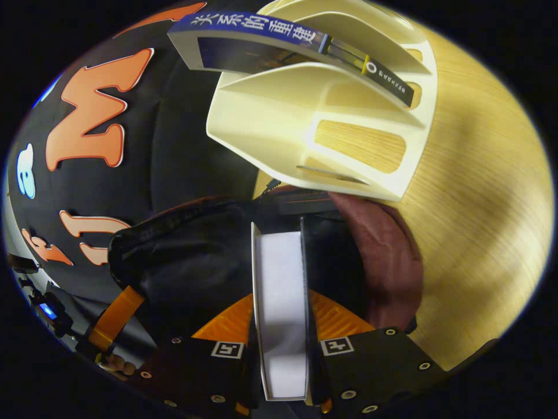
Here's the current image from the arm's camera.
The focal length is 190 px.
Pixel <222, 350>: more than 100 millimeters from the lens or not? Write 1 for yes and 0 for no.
0

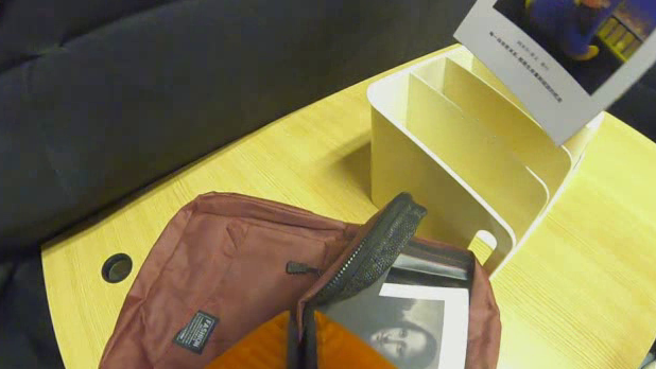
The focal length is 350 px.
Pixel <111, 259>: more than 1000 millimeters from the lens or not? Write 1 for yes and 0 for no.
0

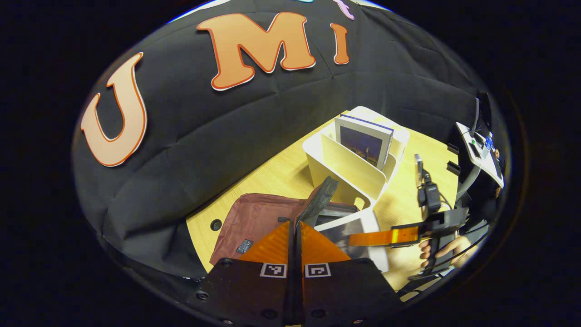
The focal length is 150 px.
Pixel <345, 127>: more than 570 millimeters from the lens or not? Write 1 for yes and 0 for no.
0

